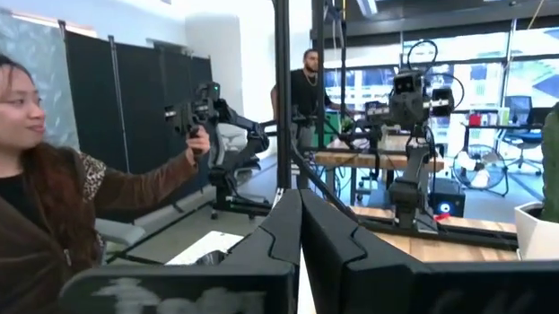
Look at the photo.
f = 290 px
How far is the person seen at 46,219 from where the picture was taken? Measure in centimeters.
65.7
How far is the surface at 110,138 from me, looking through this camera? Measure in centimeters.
238.1
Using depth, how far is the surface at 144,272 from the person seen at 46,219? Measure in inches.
32.2
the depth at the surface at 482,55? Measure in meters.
4.169
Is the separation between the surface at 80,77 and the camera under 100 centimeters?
No.
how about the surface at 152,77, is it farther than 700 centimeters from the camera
No.
